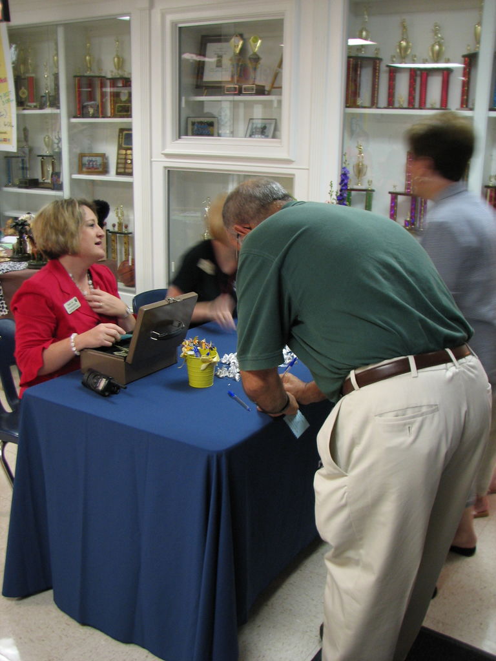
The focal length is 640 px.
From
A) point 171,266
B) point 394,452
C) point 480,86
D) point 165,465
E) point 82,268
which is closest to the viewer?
point 394,452

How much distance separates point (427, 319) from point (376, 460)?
0.35 m

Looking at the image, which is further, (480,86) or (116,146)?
(116,146)

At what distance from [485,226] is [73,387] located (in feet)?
4.78

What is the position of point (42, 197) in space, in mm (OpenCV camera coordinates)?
(-1919, -1244, 5934)

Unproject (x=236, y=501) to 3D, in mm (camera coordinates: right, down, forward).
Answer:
(-32, 481, 1790)

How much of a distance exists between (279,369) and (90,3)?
374 cm

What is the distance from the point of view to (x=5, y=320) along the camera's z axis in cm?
273

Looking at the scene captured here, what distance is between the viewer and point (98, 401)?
1.97 m

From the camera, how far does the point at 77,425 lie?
1913 millimetres

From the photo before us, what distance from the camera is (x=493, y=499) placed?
9.95 feet

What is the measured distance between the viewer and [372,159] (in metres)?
4.09

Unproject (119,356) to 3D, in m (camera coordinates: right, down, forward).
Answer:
(-0.43, 0.09, 2.13)

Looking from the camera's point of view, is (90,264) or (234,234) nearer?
(234,234)

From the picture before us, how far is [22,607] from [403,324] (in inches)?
65.4

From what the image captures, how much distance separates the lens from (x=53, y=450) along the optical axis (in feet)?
6.52

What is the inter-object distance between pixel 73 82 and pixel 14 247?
5.30 feet

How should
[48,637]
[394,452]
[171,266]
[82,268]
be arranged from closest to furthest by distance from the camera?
[394,452]
[48,637]
[82,268]
[171,266]

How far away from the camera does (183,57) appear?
14.7 feet

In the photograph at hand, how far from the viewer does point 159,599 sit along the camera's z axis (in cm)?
186

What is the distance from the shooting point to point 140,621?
1.97 m

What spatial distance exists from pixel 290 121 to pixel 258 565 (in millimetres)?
2858
